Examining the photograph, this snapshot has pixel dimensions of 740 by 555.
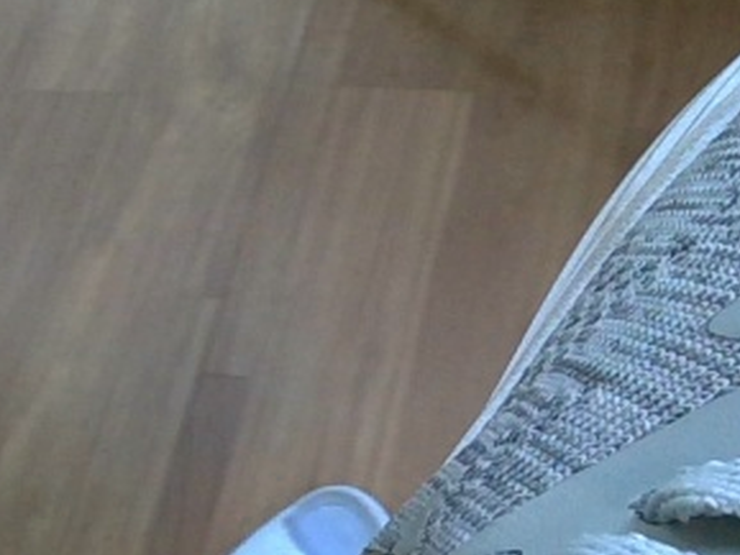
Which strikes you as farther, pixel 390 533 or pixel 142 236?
pixel 142 236

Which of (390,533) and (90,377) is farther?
(90,377)

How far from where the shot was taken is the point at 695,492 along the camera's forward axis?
7.7 centimetres

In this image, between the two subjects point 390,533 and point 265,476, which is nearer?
point 390,533

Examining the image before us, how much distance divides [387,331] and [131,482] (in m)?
0.191

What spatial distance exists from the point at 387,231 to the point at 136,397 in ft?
0.663

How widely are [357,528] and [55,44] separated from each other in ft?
1.727

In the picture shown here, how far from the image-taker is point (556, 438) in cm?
9.7

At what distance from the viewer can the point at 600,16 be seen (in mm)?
750

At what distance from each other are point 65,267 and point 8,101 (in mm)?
184

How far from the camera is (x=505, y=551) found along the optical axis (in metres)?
0.086

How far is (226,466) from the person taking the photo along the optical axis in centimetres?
63.3

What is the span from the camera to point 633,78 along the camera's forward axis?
720mm

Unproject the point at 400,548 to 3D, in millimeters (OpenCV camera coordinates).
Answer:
(2, 22, 80)

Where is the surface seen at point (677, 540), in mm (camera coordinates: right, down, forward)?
(24, 20, 78)

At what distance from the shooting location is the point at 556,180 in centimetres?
69.1

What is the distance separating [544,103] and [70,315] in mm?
364

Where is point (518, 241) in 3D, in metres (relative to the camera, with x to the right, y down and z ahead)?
(0.095, -0.022, 0.673)

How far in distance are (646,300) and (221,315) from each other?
59.7 cm

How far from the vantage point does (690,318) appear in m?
0.102

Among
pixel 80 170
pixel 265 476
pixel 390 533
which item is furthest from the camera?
pixel 80 170

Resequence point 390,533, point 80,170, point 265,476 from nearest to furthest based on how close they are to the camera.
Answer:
point 390,533, point 265,476, point 80,170

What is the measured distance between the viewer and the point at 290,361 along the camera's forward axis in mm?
662
